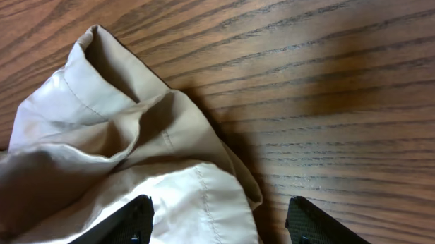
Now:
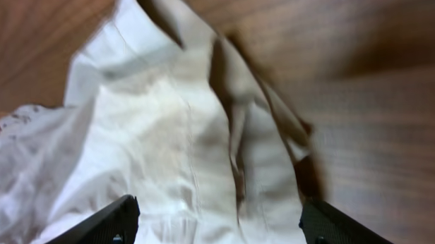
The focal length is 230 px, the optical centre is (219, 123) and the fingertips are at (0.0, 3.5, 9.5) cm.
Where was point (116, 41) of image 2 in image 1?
[64, 91]
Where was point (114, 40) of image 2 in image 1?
[62, 91]
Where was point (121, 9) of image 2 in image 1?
[69, 62]
